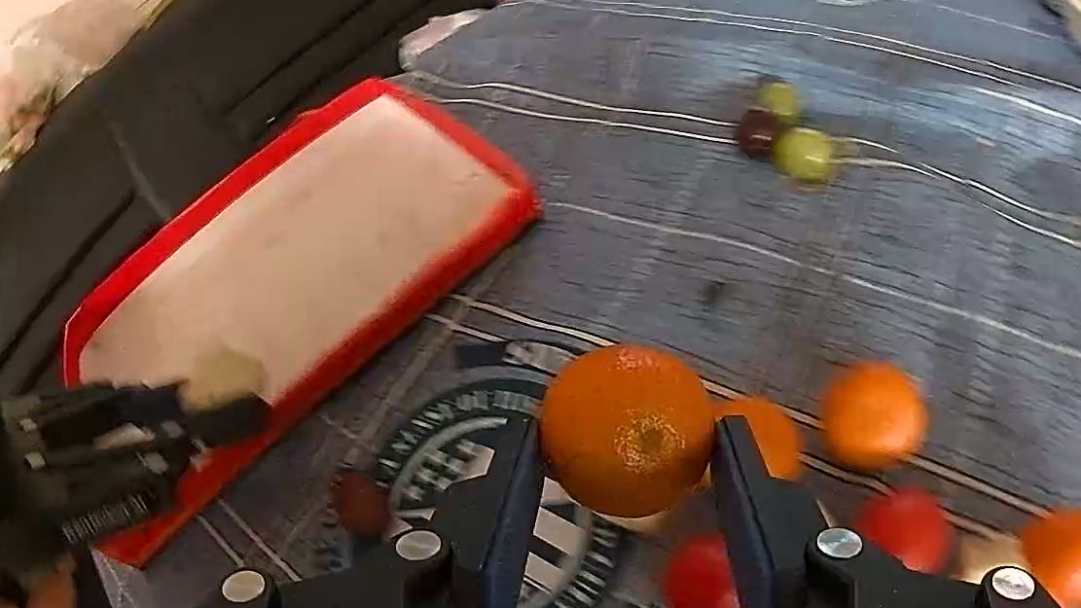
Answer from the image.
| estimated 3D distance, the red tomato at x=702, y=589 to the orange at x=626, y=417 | 8.5 cm |
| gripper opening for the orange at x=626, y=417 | 3.4 cm |
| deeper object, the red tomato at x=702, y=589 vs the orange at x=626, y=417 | the red tomato |
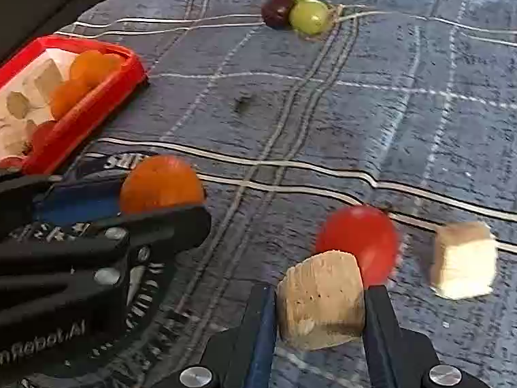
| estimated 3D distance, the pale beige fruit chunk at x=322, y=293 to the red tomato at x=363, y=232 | 3.9 cm |
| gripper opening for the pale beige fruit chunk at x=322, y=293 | 2.4 cm |
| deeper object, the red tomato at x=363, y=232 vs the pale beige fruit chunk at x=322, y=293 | the red tomato |
